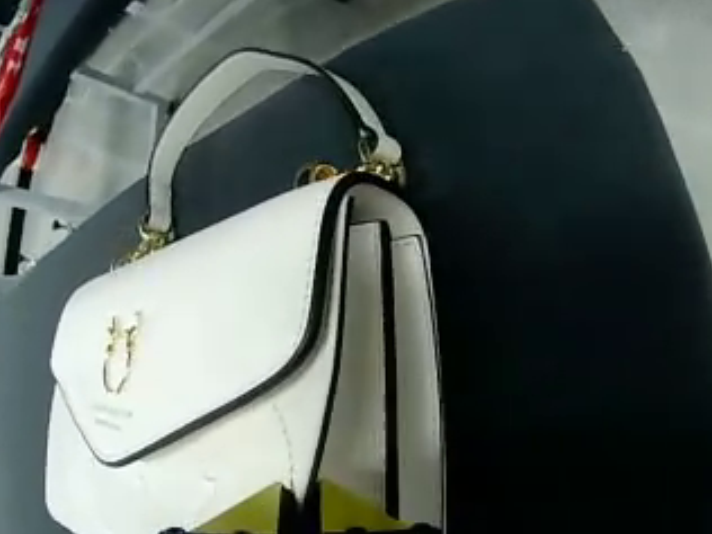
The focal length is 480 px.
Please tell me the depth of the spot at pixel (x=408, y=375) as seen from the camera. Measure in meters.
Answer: 0.136m.
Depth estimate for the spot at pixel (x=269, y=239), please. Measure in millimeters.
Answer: 145mm.
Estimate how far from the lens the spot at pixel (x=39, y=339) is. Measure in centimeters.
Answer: 39.0cm.
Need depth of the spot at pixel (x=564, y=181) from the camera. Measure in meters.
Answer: 0.143m.
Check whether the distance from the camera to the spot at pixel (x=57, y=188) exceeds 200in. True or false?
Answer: False.
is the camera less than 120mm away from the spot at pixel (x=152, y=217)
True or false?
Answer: False.
